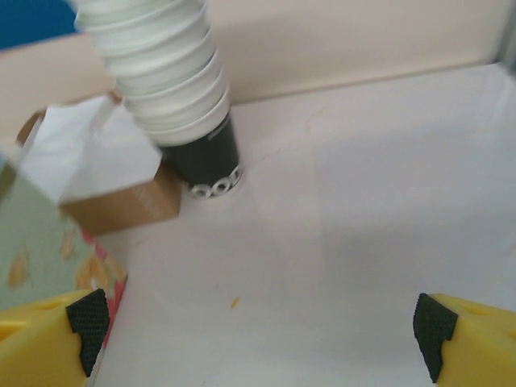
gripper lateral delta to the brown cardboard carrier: Left 0.107 m
